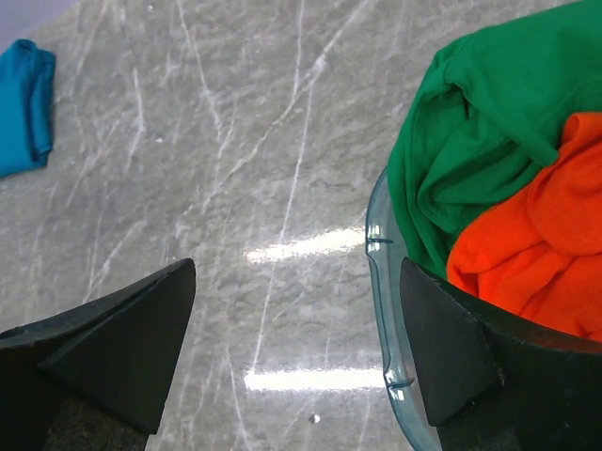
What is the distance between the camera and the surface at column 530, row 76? Approx. 20.4 cm
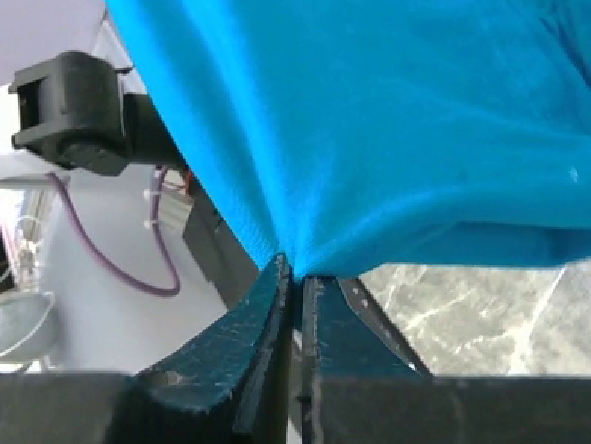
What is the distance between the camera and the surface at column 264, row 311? Approx. 10.2 cm
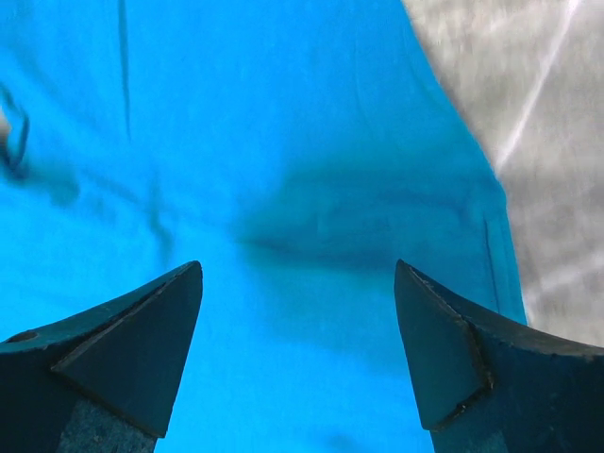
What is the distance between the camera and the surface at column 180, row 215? Approx. 17.3 cm
